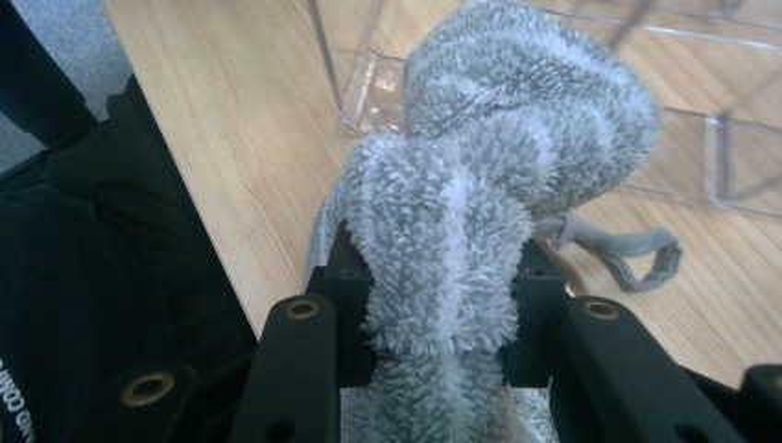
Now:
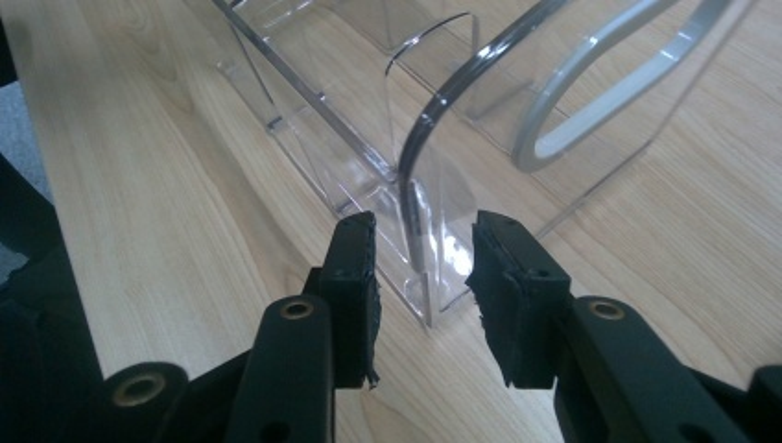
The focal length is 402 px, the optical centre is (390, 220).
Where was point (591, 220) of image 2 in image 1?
out of view
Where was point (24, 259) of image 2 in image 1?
[39, 143]
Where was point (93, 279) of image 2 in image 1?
[203, 171]
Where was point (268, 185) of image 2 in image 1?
hidden
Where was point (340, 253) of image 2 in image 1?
on the gripper
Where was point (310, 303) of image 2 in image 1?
on the gripper
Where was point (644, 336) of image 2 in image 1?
on the gripper
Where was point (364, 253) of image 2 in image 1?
on the gripper
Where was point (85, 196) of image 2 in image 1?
[176, 65]
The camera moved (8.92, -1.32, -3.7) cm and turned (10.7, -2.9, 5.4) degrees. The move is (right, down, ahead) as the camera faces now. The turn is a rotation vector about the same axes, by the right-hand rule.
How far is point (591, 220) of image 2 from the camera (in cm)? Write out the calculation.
In image 1: out of view, so can't triangulate
Depth by eye ≈ 20.1 cm
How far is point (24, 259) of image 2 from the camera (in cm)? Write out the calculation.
In image 1: (39, 143)
Lens distortion: small
Corrected for the turn = (39, 143) rotated by (-10.7, 2.9, -5.4) degrees = (75, 251)
Parallax in x = 75 - 24 = 51 px
Pixels from centre = 75 - 390 = -315 px
Depth = (focal length × move right - pixels from centre × move ahead) / parallax = (402 × 8.92 - (-315) × (-3.7)) / 51 = (3585.84 - 1165.5) / 51 = 2420.34 / 51 = 47.5 cm
